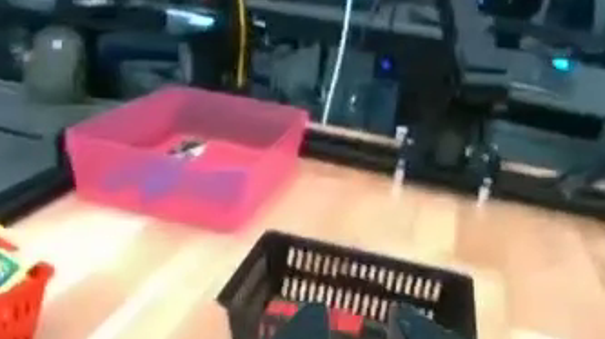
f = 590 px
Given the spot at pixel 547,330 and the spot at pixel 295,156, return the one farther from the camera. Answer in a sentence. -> Of the spot at pixel 547,330 and the spot at pixel 295,156, the more remote from the camera is the spot at pixel 295,156.
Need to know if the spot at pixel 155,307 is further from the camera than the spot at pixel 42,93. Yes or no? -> no
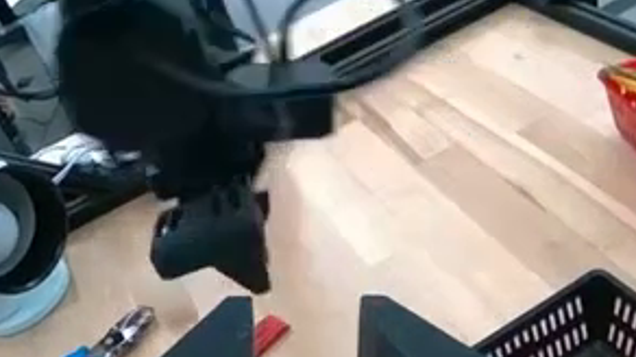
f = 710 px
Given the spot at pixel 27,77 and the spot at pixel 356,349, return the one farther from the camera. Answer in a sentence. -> Of the spot at pixel 27,77 and the spot at pixel 356,349, the more remote from the camera is the spot at pixel 27,77.
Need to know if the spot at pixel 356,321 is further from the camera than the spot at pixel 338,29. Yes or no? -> no
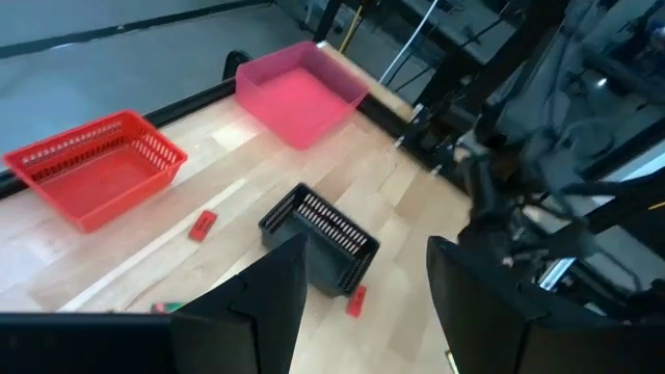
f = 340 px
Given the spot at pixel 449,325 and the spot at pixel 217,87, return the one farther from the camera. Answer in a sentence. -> Of the spot at pixel 449,325 and the spot at pixel 217,87, the more remote from the camera is the spot at pixel 217,87.
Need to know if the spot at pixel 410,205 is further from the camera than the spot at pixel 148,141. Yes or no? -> yes
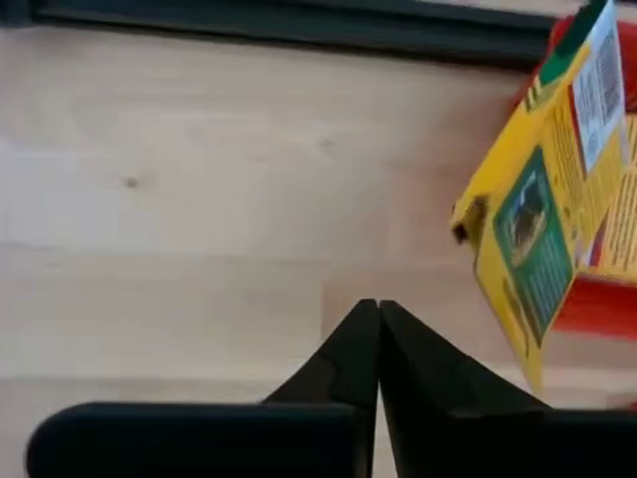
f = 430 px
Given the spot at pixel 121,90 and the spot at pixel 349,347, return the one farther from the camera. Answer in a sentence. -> Of the spot at pixel 121,90 and the spot at pixel 349,347, the more remote from the camera is the spot at pixel 121,90.
